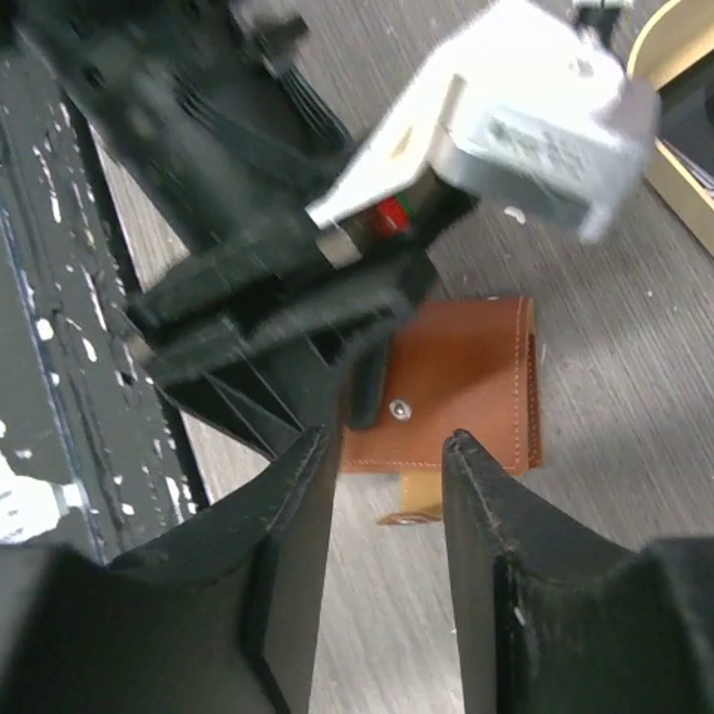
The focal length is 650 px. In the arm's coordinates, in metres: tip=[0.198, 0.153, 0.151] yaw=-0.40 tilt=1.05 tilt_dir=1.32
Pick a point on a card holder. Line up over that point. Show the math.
Card holder: at (458, 386)
Spot straight below the gripper: (469, 454)
Error right in the image: about -0.001 m
Error up in the image: about 0.027 m
Image right, in the arm's axes = (cos(yaw), sin(yaw)) = (cos(-0.40), sin(-0.40)) = (0.921, -0.389)
Image up, in the arm's axes = (-sin(yaw), cos(yaw)) = (0.389, 0.921)
Move = error right * image right + error up * image up = -0.001 * (0.921, -0.389) + 0.027 * (0.389, 0.921) = (0.010, 0.025) m
Target = tip + move = (0.198, 0.153) + (0.010, 0.025) = (0.208, 0.178) m
Length of the move = sqrt(0.010^2 + 0.025^2) = 0.027 m
Lined up before moving (within 0.02 m)? 0.027 >= 0.02, so no
